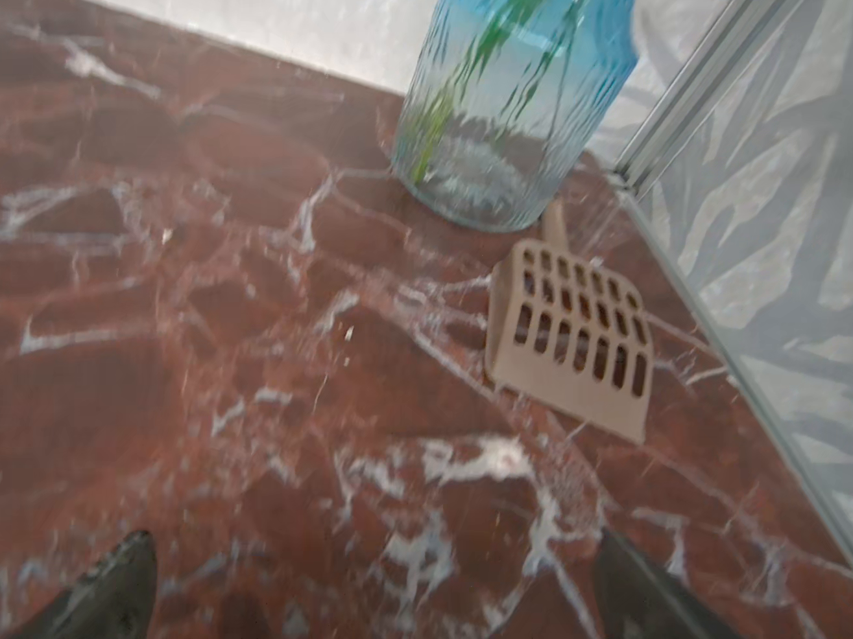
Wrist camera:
<question>What is the depth gap between the gripper fingertips and the beige slotted plastic scoop @ (572, 340), along the approach direction only?</question>
<answer>~5.2 in</answer>
<question>what's the side-to-side gap from the fingers to the beige slotted plastic scoop @ (572, 340)</question>
<answer>Right 4.0 in</answer>
